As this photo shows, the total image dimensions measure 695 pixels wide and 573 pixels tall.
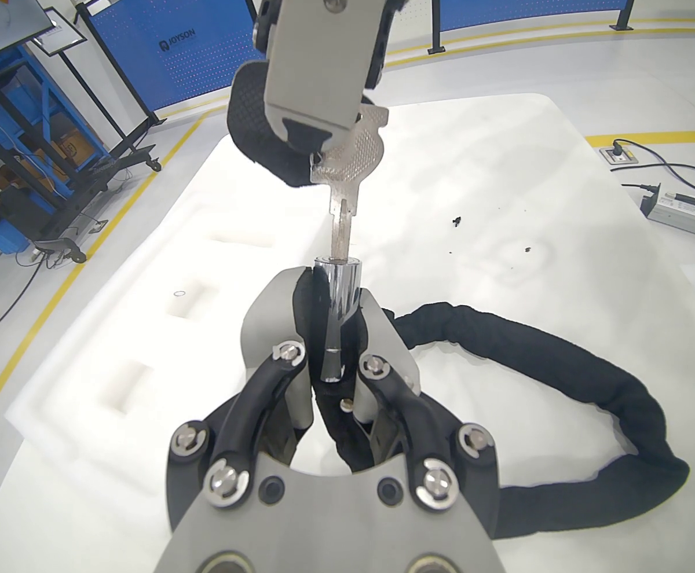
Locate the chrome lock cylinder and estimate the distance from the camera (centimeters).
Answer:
(339, 297), 10.1 centimeters

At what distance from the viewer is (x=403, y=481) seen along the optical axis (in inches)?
2.39

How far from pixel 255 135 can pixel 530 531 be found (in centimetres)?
23.5

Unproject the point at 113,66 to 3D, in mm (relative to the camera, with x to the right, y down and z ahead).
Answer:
(-2374, -2254, 2555)

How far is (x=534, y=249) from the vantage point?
26.9 cm

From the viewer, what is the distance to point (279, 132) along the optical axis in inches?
3.17

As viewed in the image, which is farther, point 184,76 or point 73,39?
point 184,76

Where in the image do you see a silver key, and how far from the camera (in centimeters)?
[350,164], 10.0 centimeters

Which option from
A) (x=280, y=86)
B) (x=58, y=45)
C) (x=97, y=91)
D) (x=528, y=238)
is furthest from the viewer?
(x=97, y=91)

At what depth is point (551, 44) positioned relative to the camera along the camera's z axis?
217.0cm

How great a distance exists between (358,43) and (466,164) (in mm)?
354

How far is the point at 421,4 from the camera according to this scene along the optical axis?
7.192 feet

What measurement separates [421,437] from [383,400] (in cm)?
1.3

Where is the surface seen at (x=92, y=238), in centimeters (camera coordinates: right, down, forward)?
(-170.1, -32.8, 171.4)

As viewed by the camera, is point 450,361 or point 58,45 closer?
point 450,361

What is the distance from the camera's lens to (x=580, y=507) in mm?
142

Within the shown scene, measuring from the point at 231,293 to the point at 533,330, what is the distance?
24.8cm

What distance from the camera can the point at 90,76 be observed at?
2.336m

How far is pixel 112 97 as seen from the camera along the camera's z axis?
2568mm
